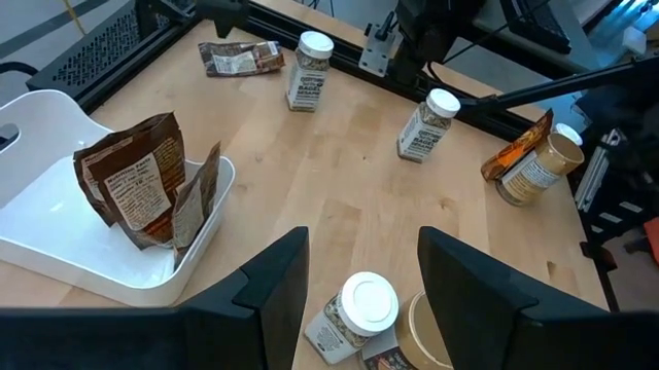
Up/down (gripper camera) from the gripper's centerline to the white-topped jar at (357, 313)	down
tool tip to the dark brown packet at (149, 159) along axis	6.0 inches
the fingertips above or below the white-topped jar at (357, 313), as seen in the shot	above
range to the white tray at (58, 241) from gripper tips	12.7 inches
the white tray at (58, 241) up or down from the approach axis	down
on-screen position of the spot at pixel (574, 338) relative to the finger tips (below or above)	below
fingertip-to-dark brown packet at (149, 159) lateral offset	left by 6.0 inches
